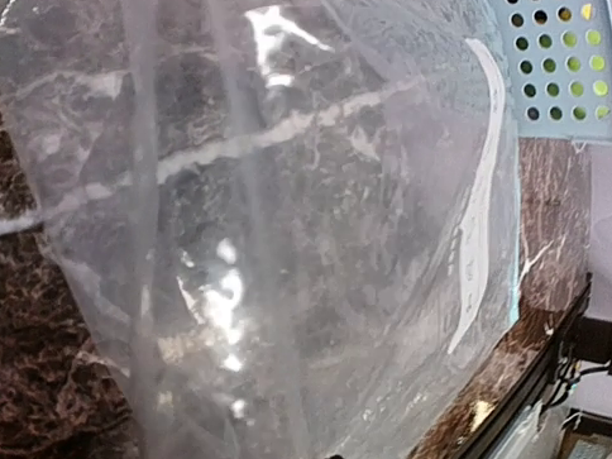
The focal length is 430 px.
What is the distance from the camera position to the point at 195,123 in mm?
108

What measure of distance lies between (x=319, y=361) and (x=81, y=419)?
85 millimetres

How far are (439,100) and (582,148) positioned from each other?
1.507 feet

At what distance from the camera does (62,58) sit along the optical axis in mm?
82

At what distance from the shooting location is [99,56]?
0.288 feet

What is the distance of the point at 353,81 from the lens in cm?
15.3

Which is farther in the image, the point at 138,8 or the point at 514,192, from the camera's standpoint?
the point at 514,192

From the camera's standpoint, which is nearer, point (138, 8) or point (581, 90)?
point (138, 8)

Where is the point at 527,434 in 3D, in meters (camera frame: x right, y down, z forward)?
(0.267, 0.236, 0.428)

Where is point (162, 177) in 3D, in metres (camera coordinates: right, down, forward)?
(-0.035, -0.013, 0.103)

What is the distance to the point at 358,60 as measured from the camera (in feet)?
0.50

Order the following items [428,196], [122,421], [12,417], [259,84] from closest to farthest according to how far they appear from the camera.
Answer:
[12,417] → [122,421] → [259,84] → [428,196]

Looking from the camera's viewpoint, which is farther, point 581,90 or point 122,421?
point 581,90

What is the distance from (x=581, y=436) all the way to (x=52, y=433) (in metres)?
0.96

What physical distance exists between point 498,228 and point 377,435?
0.16 m

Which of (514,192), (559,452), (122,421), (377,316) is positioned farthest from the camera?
(559,452)

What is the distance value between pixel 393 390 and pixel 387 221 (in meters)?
0.08

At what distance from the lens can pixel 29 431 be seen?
8.0cm

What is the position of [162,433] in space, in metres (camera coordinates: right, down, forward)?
(-0.039, 0.056, 0.106)

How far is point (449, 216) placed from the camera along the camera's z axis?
213 millimetres

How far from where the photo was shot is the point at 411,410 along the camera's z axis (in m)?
0.20

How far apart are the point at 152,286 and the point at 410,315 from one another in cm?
12.7

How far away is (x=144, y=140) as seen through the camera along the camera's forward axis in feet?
0.32
